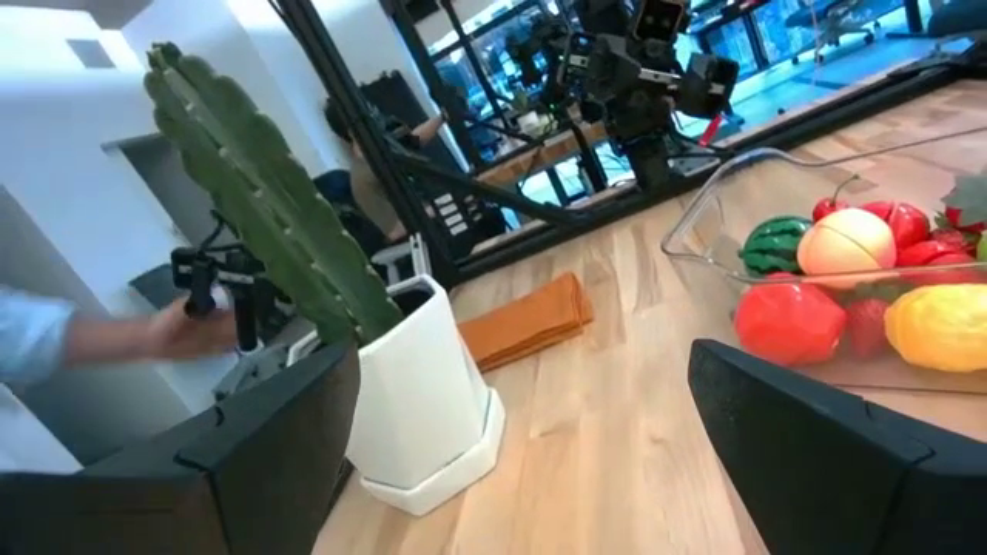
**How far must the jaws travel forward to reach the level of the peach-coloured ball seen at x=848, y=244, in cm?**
19.6

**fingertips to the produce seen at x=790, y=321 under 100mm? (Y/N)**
N

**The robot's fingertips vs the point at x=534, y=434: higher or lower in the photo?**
higher

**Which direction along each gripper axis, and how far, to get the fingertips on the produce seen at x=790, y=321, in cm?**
right by 17.1 / down by 7.7 / forward by 18.0

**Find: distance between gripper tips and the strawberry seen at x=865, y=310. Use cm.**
25.5

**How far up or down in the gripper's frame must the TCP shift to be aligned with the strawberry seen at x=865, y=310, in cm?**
down by 5.8

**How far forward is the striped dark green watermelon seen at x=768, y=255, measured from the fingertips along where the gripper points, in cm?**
25.8

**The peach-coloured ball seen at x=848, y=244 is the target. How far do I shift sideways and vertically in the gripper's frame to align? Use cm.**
right by 20.6 / down by 3.3

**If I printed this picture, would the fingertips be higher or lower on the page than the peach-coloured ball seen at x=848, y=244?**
lower

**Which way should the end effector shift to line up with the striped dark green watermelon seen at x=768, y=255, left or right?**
right

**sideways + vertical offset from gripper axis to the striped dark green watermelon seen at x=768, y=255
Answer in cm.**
right by 19.4 / down by 6.1

